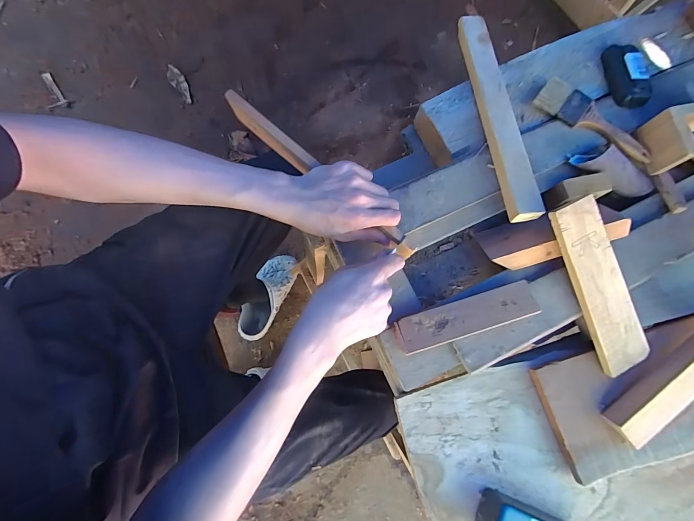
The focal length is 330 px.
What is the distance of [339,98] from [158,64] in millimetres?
686

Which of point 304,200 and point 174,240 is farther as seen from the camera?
point 174,240

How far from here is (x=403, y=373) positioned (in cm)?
42.5

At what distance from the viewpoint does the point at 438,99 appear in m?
0.517

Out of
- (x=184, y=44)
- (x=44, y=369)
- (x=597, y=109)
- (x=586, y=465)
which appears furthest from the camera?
(x=184, y=44)

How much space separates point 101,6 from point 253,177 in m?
1.534

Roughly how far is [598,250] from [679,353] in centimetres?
18.4

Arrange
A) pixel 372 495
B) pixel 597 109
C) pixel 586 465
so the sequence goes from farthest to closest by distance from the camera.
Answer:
pixel 372 495
pixel 597 109
pixel 586 465

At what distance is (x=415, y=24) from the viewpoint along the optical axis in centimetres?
134.6

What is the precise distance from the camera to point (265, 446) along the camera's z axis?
33.1 cm

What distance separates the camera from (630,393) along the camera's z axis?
0.441 meters

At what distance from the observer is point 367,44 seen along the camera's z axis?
133.2 cm

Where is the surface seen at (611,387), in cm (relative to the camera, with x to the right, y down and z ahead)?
(35.7, 17.2, 45.1)

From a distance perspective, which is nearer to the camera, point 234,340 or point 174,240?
point 174,240

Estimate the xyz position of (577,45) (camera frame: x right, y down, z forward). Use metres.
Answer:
(0.375, -0.350, 0.544)

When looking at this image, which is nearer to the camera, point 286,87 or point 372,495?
point 372,495

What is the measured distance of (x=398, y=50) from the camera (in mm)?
1339

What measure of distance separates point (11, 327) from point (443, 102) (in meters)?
0.594

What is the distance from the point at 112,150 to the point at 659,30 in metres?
0.838

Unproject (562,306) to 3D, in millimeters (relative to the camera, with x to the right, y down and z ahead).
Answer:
(285, 61, 442)

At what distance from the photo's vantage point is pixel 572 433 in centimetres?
44.2

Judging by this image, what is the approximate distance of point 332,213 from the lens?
393 millimetres

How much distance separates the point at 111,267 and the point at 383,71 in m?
1.239
